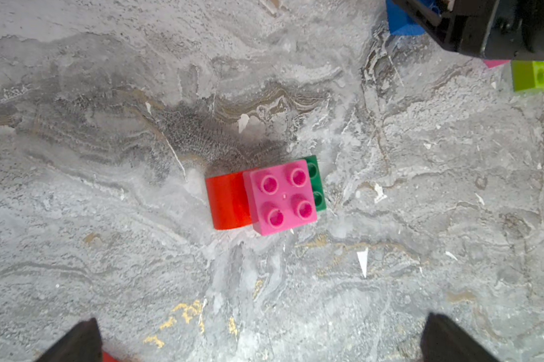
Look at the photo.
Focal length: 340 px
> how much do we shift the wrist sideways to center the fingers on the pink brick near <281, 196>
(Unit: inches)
right 0.4in
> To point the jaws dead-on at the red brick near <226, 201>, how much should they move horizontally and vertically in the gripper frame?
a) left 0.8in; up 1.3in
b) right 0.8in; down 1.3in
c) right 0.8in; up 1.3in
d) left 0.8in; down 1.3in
d) left 0.8in; down 1.3in
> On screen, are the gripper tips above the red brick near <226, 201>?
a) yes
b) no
b) no
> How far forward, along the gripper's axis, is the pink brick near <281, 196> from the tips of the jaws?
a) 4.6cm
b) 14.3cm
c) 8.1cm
c) 8.1cm
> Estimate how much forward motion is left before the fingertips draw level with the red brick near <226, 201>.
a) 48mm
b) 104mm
b) 104mm
